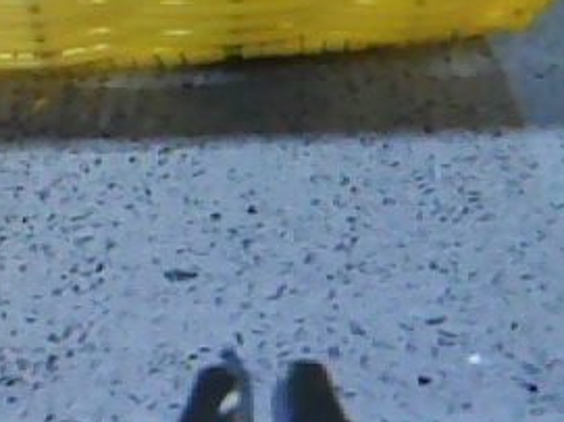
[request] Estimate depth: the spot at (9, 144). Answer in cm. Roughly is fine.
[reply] 24 centimeters
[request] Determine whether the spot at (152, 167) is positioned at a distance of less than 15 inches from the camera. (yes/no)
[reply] yes
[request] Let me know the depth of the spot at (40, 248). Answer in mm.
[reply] 213 millimeters
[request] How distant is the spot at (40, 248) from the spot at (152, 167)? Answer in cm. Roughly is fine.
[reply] 3 centimeters
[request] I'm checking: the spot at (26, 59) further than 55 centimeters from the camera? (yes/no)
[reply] no
